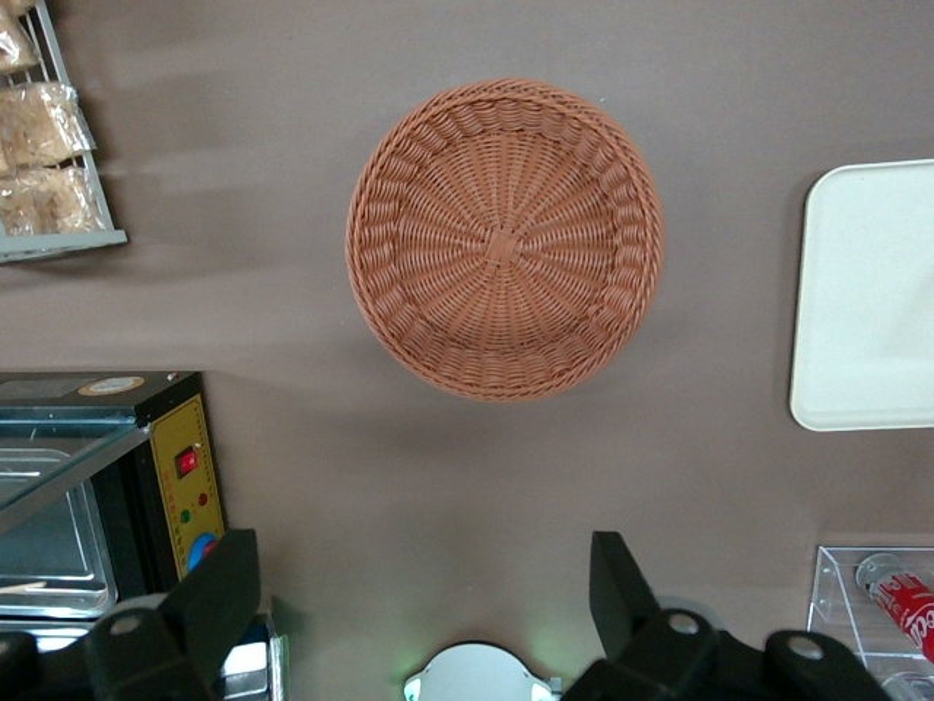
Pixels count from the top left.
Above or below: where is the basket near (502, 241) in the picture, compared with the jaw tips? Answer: above
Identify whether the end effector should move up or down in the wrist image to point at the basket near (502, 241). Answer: up
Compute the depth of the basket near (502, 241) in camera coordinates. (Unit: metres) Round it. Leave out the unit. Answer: 0.56
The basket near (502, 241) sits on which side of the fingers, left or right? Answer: right
